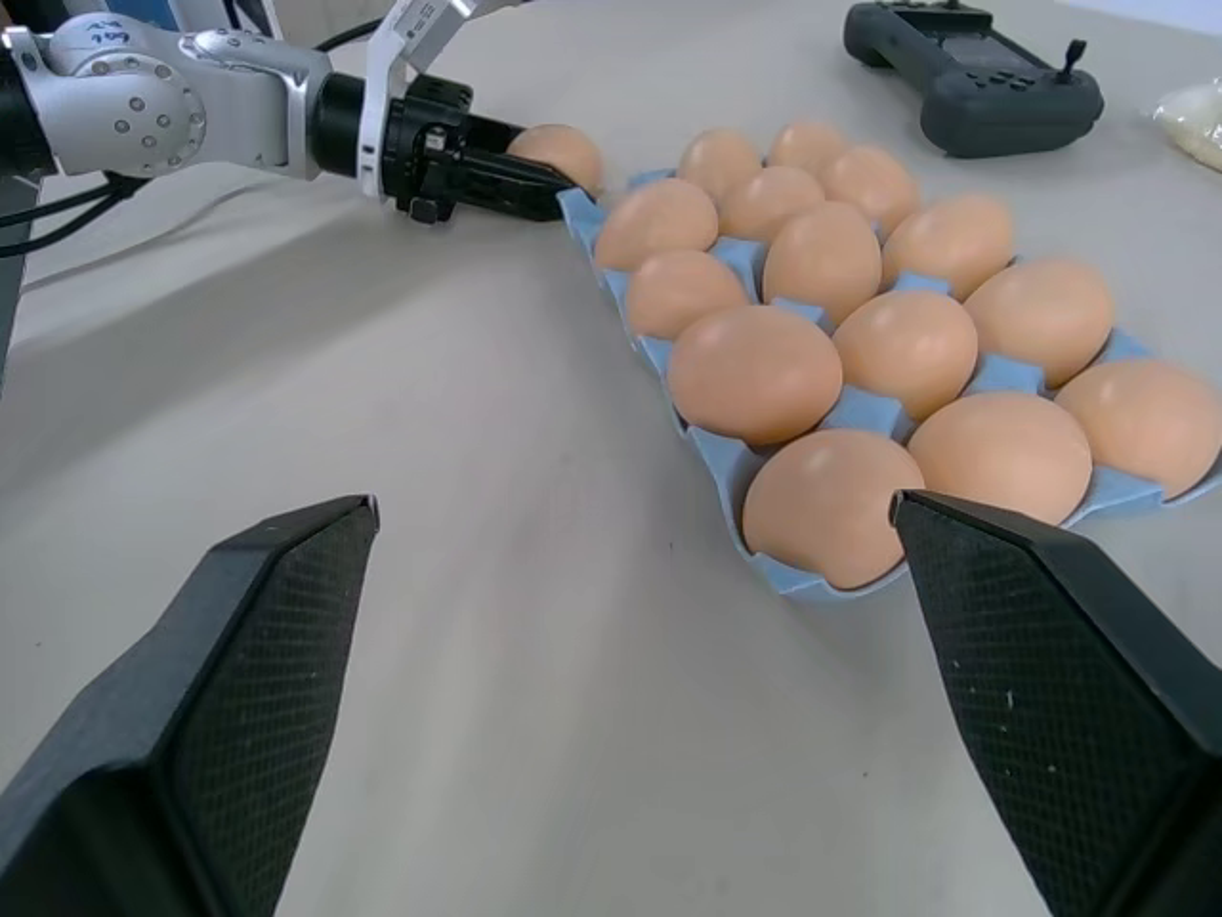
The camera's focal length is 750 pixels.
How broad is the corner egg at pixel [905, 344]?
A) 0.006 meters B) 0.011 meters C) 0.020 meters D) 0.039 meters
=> D
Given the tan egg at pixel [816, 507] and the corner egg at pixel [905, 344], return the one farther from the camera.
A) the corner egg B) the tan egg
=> A
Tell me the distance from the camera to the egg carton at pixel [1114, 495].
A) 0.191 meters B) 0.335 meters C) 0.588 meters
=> A
